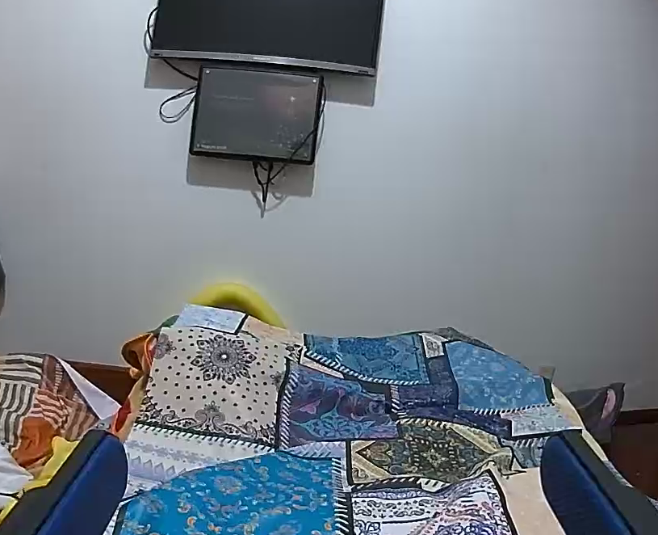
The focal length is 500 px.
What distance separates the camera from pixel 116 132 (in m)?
1.506

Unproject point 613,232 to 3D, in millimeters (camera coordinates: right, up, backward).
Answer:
(1153, 156, -1782)

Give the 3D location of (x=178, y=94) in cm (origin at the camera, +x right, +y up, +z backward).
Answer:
(-49.3, 56.9, -151.0)

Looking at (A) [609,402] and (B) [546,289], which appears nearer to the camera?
(A) [609,402]

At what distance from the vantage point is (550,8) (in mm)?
1585

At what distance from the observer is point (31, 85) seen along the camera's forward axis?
1431 millimetres

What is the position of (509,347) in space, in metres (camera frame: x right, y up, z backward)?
(0.702, -0.306, -1.822)

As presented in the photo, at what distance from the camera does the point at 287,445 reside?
71.6 centimetres

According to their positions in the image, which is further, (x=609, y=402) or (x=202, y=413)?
(x=609, y=402)

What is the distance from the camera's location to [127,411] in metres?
0.793

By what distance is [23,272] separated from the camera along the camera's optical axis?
5.060 ft

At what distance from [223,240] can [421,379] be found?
91.2 cm

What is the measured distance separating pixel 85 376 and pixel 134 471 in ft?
1.705

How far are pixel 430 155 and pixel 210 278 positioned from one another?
85.3 cm

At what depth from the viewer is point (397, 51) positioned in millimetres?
1564

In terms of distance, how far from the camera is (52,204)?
1517 millimetres

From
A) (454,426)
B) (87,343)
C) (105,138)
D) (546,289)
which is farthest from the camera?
(546,289)

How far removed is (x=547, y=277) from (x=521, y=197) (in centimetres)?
33.1

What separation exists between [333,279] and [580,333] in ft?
3.475

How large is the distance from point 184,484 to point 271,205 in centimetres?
123.3

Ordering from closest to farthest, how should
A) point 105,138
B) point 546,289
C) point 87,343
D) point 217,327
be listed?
1. point 217,327
2. point 105,138
3. point 87,343
4. point 546,289

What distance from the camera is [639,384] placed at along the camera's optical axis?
1.956m

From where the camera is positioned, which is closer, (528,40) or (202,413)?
(202,413)
